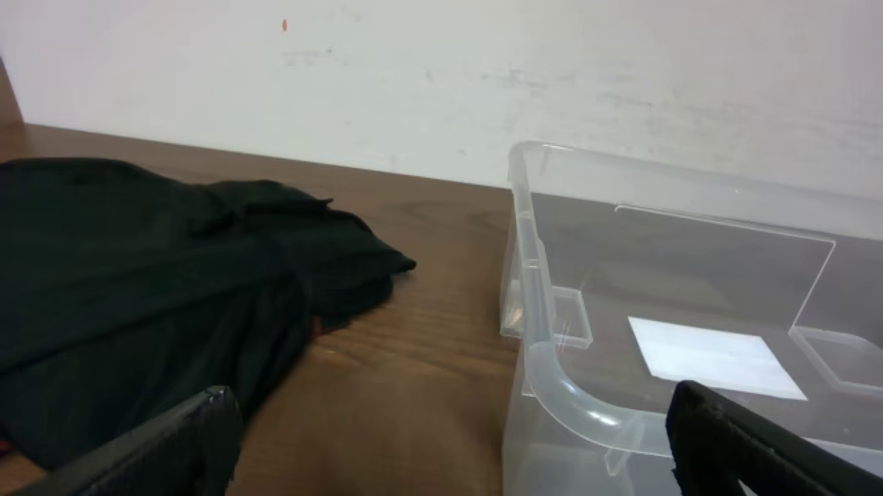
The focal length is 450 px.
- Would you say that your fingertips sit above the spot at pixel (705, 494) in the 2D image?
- Yes.
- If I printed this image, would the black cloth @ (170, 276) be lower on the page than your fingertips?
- No.
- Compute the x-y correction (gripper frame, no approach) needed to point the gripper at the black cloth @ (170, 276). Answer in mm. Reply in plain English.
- In the gripper's frame, pointing the fingers straight at the black cloth @ (170, 276) calls for a shift of 162 millimetres left and 59 millimetres down.
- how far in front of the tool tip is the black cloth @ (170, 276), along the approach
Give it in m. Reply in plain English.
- Along the gripper's pointing direction, the black cloth @ (170, 276) lies ahead of the fingertips by 0.159 metres.
